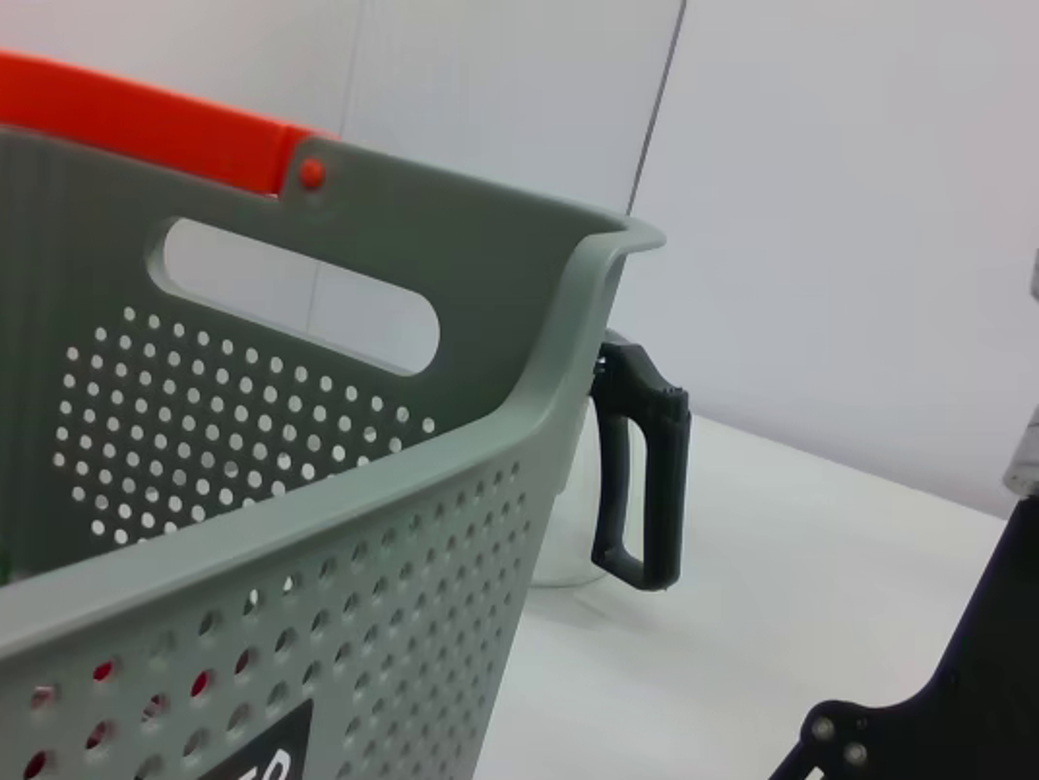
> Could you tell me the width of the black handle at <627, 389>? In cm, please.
4.0 cm
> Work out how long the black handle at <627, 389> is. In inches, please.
4.2 in
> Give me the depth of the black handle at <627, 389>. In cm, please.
50.7 cm
